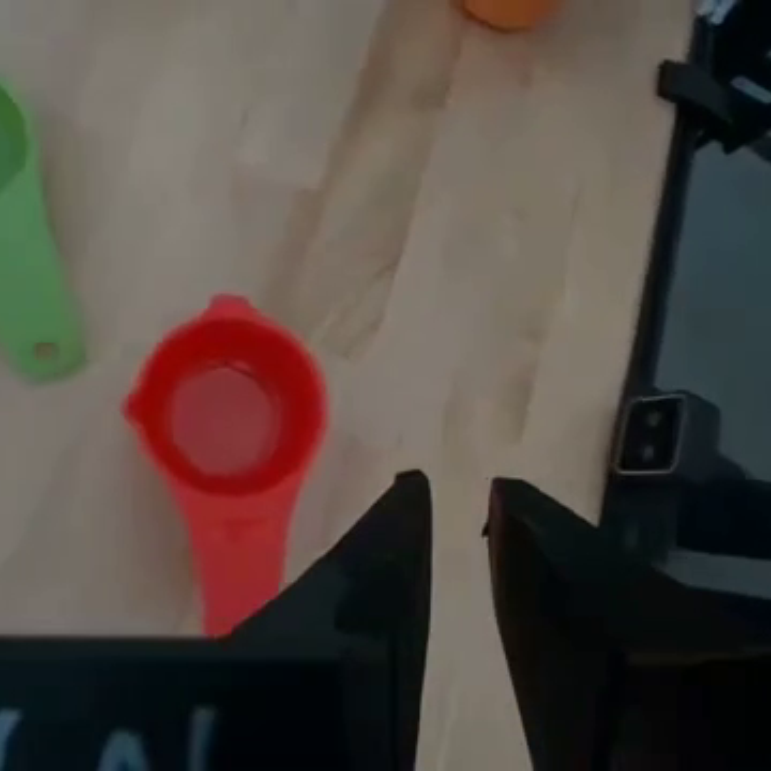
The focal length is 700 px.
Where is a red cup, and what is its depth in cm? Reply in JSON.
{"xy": [228, 397], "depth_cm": 31.6}
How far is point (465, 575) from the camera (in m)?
0.351
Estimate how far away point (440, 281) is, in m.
0.373
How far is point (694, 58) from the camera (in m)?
0.473
